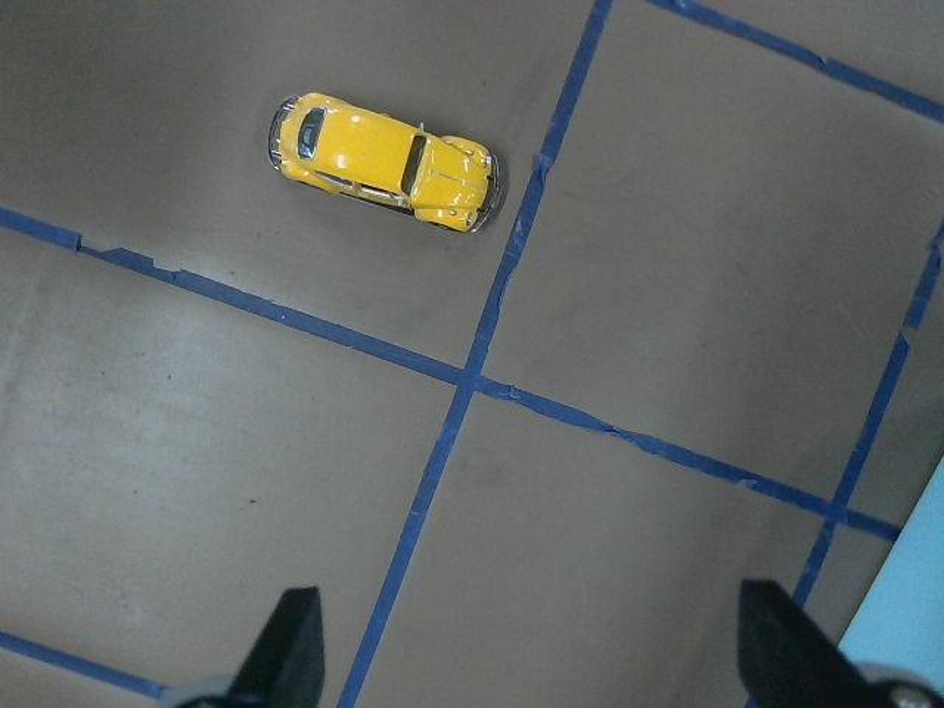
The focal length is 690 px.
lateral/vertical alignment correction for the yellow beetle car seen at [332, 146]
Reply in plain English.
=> 86 millimetres to the left and 142 millimetres up, then it's aligned.
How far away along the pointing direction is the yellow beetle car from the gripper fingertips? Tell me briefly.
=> Still 209 millimetres.
